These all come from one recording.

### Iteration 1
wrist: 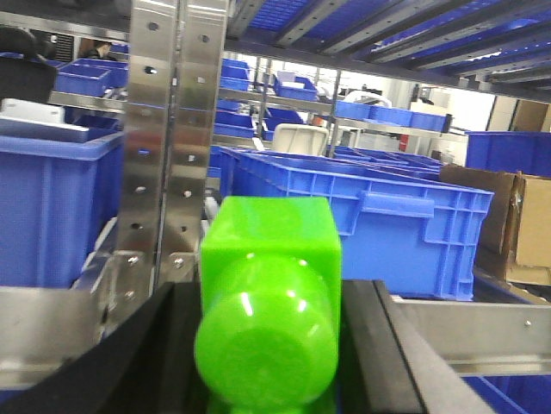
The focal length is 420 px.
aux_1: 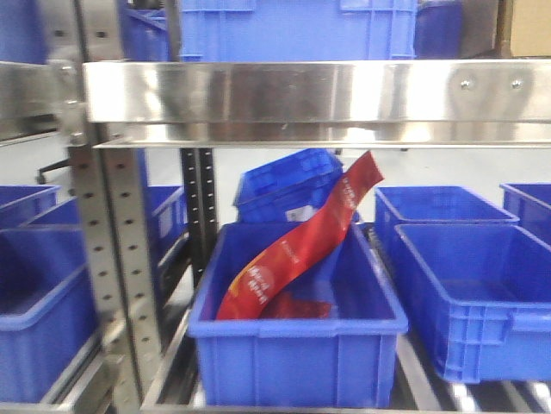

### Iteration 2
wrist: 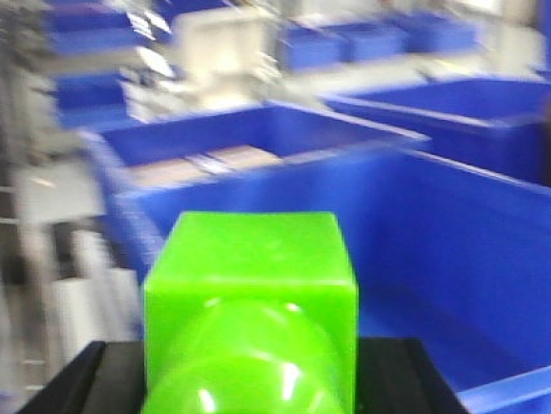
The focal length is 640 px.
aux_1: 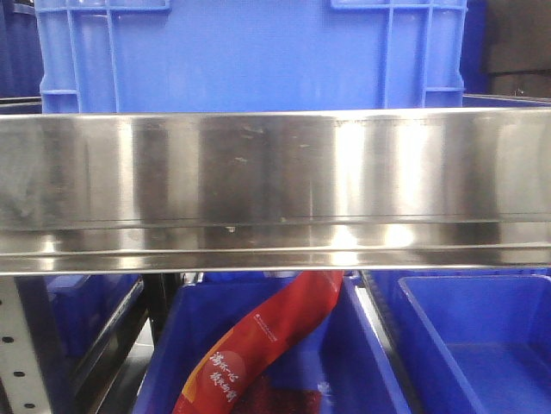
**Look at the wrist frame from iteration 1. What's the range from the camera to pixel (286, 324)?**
7.8cm

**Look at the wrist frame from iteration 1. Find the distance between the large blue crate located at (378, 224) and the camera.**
58.0cm

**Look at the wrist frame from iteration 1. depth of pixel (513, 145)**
104.0cm

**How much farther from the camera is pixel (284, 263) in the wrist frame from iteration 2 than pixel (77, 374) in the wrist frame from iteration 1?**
2.7cm

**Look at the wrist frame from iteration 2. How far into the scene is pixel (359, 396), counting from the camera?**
9.8cm

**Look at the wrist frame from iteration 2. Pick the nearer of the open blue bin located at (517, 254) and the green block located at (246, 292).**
The green block

